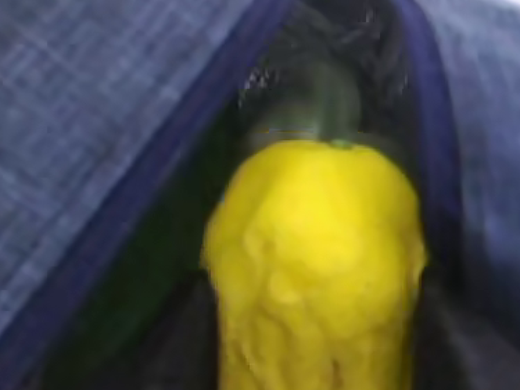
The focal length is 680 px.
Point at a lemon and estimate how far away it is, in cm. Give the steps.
Position in the image: (314, 325)
Opposite edges: (219, 328), (411, 328)
Apparent size = 411 - 219 = 192 px
Actual size ~ 2.8 cm
Depth = focal length * actual size / apparent size = 680 * 2.8 / 192 = 9.9 cm
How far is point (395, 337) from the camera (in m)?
0.098
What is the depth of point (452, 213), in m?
0.098
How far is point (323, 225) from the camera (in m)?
0.092
